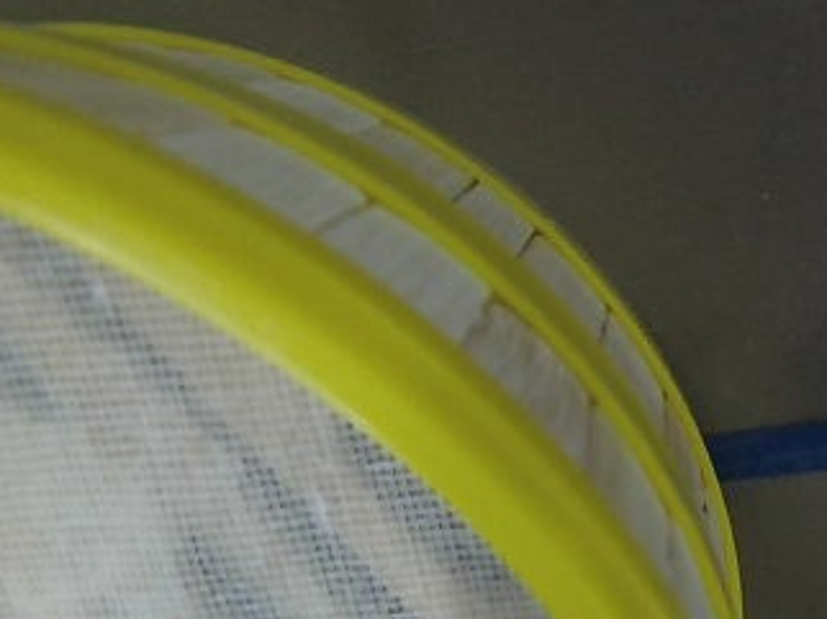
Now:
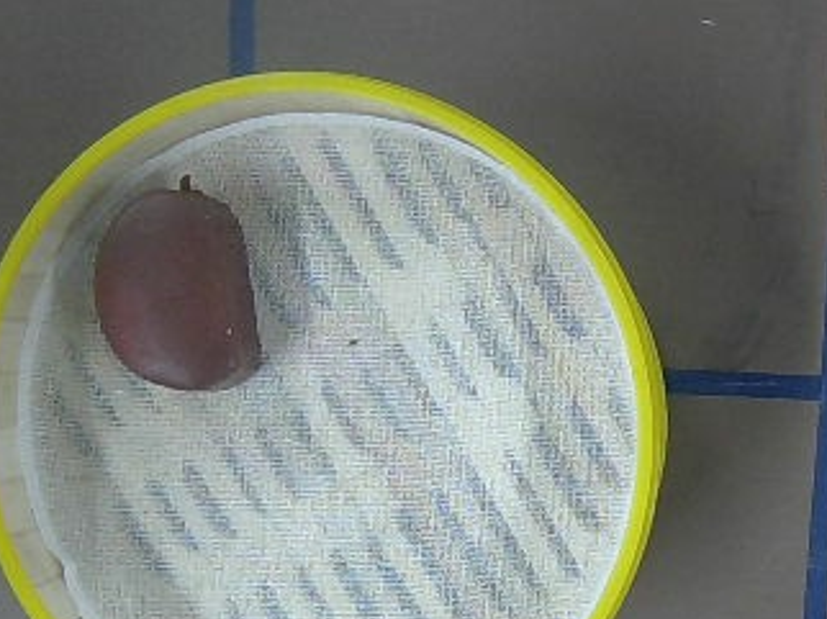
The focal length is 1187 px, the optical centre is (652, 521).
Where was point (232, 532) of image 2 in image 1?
out of view
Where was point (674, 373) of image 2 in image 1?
[731, 444]
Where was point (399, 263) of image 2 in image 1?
out of view
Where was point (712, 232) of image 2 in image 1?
[776, 126]
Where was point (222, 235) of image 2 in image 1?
out of view
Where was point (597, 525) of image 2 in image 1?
out of view
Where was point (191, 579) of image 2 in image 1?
out of view
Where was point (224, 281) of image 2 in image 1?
out of view
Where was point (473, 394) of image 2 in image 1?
out of view
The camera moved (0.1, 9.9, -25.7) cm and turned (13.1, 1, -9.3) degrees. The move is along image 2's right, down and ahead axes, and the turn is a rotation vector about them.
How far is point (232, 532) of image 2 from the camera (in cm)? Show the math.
Match in image 1: out of view, so can't triangulate
Estimated depth ~ 40.9 cm
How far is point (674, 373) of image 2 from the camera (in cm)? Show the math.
Match in image 1: (731, 444)
Lens distortion: small
With the camera's turn undone = (731, 444) rotated by (-13.1, -1, 9.3) degrees = (700, 728)
Parallax in y = 728 - 373 = 355 px
Pixels from centre = 728 - 521 = 207 px
Depth = (focal length * move down - pixels from centre * move ahead) / parallax = (1187 * 9.9 - 207 * (-25.7)) / 355 = (11751.3 - (-5319.9)) / 355 = 17071.2 / 355 = 48.1 cm
